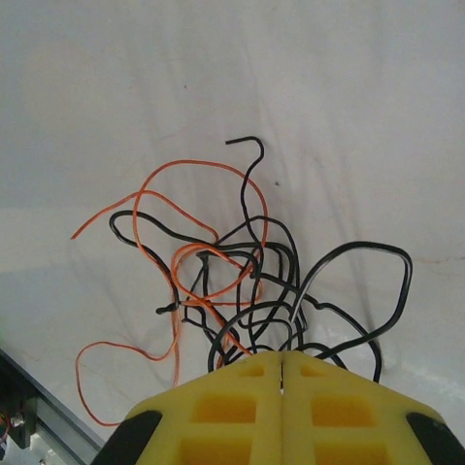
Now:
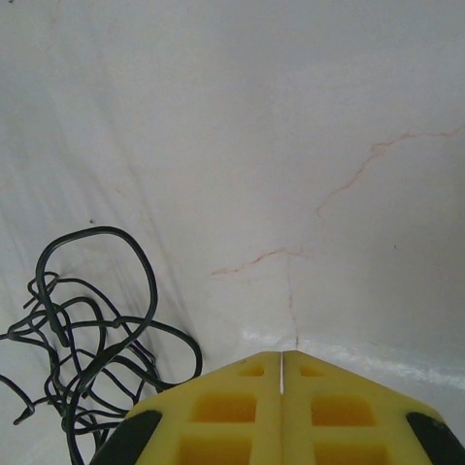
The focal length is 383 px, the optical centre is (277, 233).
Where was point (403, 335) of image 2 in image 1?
out of view
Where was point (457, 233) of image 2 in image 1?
out of view
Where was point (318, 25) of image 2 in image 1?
out of view
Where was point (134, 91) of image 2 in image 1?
[366, 69]
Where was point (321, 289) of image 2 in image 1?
out of view
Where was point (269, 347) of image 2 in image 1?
[453, 340]
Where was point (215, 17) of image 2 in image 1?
out of view
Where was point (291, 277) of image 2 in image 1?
out of view
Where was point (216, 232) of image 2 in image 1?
[425, 222]
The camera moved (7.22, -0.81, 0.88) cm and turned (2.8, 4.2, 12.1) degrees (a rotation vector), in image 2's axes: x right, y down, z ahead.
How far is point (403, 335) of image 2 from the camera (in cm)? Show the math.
Match in image 1: out of view, so can't triangulate
Estimated depth ≈ 12.4 cm
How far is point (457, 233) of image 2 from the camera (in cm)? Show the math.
Match in image 1: out of view, so can't triangulate
Estimated depth ≈ 11.2 cm
